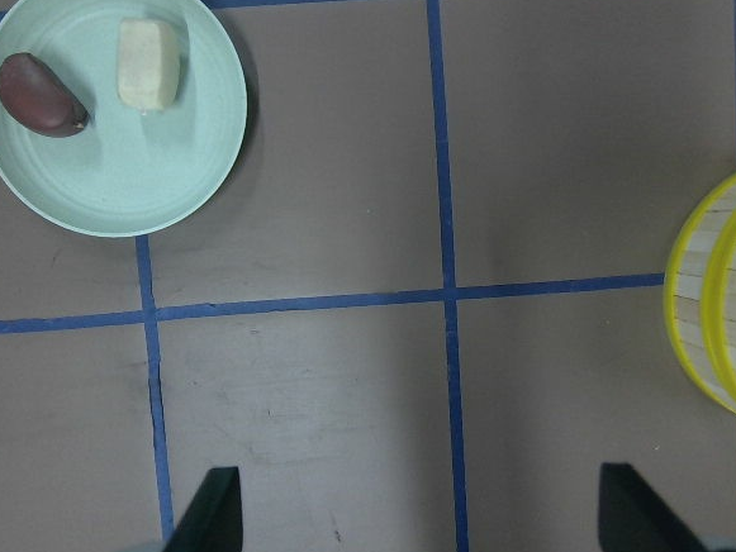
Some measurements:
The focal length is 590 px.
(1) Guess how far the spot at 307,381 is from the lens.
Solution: 19.4 inches
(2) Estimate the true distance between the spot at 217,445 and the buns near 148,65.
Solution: 11.9 inches
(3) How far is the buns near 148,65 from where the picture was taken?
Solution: 16.9 inches
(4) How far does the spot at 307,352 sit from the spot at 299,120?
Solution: 7.4 inches
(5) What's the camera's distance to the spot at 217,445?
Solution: 19.6 inches
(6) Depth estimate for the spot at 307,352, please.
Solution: 19.2 inches
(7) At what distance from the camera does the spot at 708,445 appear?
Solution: 19.6 inches
